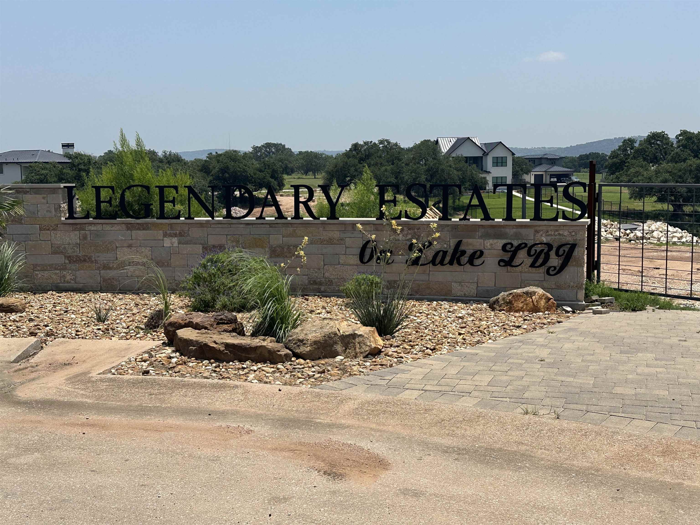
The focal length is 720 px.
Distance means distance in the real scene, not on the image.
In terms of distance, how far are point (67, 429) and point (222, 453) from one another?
1808mm

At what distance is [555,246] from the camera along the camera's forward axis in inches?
561

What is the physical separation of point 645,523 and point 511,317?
7581 mm

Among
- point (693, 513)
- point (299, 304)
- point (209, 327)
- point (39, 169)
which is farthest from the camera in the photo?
point (39, 169)

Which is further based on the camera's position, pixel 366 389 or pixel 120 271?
pixel 120 271

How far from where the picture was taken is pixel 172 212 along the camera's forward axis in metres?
20.7

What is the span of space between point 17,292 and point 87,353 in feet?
18.6

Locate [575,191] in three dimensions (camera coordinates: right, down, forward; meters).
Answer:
(4.57, -1.44, 14.66)

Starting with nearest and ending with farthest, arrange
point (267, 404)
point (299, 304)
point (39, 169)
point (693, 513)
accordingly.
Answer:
point (693, 513), point (267, 404), point (299, 304), point (39, 169)

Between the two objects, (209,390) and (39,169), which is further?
(39,169)

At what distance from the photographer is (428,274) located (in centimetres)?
1463

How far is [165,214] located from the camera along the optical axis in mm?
16734

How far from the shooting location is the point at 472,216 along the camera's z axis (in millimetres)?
48594

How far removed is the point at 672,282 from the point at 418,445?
17.0m

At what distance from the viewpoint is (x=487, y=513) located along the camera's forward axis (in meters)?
5.46

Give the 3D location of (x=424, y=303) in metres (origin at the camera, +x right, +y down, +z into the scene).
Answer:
(1.45, 0.80, 14.01)

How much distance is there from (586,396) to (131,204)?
51.9 ft

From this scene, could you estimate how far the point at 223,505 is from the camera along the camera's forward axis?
5.61m

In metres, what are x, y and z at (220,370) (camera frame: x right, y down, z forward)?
(-1.66, 1.39, 9.26)

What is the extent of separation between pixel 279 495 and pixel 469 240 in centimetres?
944

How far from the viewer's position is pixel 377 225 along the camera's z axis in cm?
1470

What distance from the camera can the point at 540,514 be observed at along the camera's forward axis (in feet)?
17.8

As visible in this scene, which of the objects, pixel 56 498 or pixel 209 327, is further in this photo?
pixel 209 327
